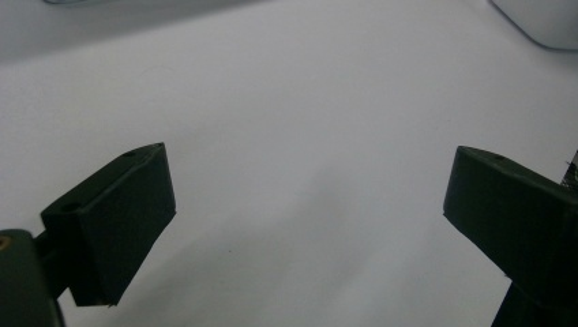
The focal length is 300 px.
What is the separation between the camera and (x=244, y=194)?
140 millimetres

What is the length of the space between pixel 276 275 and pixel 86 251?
0.077m

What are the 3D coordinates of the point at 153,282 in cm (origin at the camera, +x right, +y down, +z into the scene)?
(-5.0, 4.5, 11.0)

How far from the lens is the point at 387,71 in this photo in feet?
0.753

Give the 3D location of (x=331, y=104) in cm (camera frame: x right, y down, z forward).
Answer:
(2.9, -3.8, 19.3)

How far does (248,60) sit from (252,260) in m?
0.134

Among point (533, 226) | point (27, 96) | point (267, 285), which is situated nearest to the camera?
point (533, 226)

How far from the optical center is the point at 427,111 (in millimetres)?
212

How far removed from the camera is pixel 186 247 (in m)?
0.120

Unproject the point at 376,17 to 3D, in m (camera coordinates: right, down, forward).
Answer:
(0.084, -0.138, 0.277)

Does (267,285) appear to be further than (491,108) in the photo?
No

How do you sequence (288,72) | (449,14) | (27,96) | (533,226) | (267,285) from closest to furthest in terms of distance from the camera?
1. (533,226)
2. (267,285)
3. (27,96)
4. (288,72)
5. (449,14)

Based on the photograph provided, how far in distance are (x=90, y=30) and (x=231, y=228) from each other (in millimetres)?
155

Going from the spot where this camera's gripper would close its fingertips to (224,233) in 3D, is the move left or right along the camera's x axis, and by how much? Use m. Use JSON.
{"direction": "left", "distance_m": 0.038}

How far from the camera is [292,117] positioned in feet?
0.582

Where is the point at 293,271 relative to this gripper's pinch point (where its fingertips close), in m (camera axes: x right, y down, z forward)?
(-0.008, 0.040, 0.012)

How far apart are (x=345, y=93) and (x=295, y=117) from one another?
0.156 feet

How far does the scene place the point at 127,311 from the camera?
10.3cm

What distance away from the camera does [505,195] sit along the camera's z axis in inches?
2.82

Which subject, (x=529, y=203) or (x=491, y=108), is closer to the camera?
(x=529, y=203)

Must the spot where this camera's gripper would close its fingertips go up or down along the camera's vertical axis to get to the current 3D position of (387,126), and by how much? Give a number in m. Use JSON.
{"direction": "up", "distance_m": 0.031}

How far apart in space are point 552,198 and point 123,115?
0.168 m

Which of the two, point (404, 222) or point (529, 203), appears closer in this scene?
point (529, 203)

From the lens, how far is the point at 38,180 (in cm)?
12.1

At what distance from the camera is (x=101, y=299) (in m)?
0.065

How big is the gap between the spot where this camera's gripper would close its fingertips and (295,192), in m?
0.036

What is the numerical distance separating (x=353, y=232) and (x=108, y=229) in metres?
0.107
